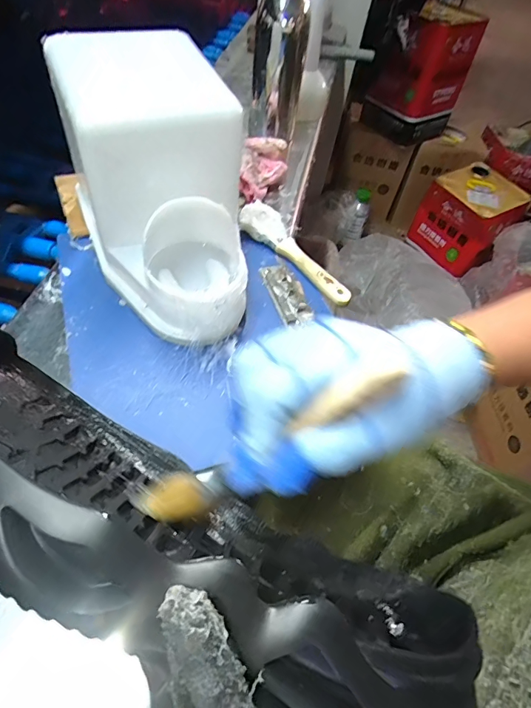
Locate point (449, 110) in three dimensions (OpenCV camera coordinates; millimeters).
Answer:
(721, -956, 1628)

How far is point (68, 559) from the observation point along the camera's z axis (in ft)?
0.54

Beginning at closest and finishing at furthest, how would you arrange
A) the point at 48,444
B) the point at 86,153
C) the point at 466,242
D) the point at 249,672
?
the point at 249,672
the point at 48,444
the point at 86,153
the point at 466,242

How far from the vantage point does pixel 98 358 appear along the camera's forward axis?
372 millimetres

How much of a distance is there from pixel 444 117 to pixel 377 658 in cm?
196.0

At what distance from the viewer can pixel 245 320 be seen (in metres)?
0.41

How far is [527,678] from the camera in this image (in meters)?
0.20

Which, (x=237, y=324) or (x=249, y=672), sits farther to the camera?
(x=237, y=324)

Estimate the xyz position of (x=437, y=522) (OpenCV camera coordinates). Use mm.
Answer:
(152, 149, 368)

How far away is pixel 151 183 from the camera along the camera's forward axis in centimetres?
35.3

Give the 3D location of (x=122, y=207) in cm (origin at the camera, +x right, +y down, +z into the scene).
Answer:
(-12.3, -12.6, 35.7)

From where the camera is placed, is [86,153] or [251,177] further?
[251,177]

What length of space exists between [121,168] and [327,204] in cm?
126.6

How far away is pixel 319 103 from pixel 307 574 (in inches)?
30.19

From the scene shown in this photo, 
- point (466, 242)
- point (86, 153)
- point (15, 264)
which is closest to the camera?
point (86, 153)

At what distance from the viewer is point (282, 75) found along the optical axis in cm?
59.4

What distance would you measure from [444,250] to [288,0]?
3.942 feet

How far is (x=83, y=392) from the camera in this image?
0.35 meters

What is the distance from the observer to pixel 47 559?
161 millimetres

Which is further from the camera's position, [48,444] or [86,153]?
[86,153]

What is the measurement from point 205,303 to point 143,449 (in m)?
0.13

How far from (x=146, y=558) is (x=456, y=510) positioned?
308mm

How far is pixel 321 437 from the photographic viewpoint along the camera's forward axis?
193mm
